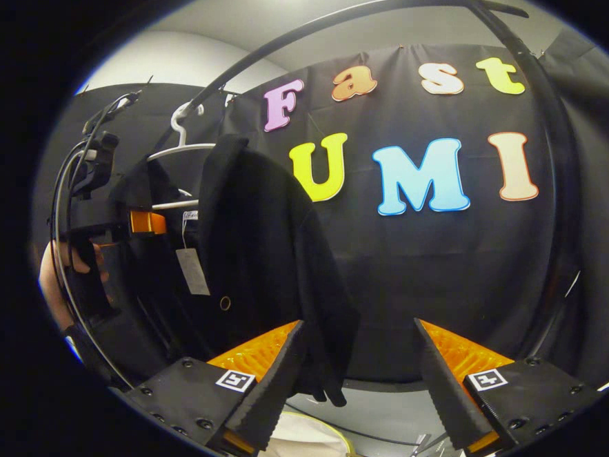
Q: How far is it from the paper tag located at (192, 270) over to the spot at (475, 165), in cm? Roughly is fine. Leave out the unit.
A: 89
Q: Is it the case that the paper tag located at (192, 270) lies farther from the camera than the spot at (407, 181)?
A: no
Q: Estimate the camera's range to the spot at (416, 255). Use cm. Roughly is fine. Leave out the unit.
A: 72
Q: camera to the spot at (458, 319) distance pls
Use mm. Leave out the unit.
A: 645
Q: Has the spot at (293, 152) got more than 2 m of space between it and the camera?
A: no
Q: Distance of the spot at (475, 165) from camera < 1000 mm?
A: yes
